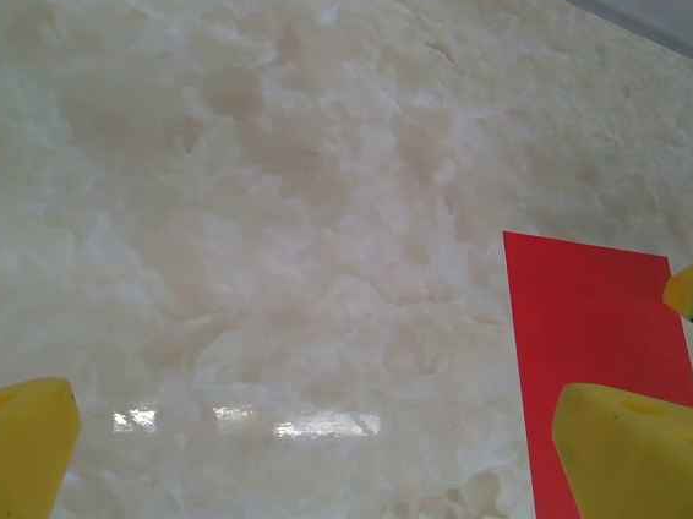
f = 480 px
L/R of the sheet at (590, 336) w.r.t. gripper = right
the sheet at (590, 336) distance from lens (cm) = 35.3
